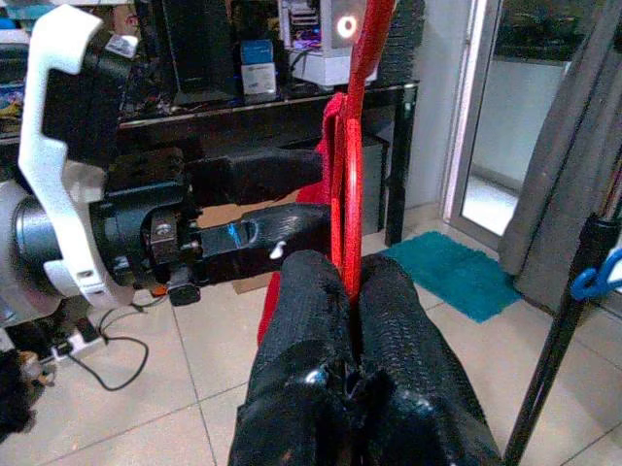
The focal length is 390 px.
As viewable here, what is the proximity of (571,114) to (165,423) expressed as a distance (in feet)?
4.134

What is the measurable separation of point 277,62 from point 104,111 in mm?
1192

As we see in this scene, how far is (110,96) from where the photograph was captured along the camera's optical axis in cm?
12.6

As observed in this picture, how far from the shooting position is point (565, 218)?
1039 millimetres

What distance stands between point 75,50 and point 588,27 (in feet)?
4.389

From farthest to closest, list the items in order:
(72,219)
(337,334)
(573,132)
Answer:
(573,132) > (72,219) > (337,334)

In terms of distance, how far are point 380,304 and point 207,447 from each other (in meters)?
1.004

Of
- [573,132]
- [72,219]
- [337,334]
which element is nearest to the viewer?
[337,334]

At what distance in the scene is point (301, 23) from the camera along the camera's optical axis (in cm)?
113.0

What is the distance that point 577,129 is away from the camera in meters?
0.987

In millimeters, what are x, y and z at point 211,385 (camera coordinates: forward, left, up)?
(1013, 258, -408)

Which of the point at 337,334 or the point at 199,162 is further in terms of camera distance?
the point at 199,162

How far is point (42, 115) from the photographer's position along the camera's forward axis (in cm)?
12.0

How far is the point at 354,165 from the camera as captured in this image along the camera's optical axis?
0.084 meters

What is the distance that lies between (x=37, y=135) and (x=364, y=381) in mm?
124

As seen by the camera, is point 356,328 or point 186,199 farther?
point 186,199

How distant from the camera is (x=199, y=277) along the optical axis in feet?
0.520

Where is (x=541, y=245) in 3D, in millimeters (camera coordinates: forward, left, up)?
(1105, -649, -48)

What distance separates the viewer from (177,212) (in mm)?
158

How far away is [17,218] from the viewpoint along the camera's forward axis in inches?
5.89

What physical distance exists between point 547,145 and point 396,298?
1187mm

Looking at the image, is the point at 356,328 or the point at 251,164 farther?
the point at 251,164

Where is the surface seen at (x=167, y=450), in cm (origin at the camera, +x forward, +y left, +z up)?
(90.5, 33.2, -51.5)
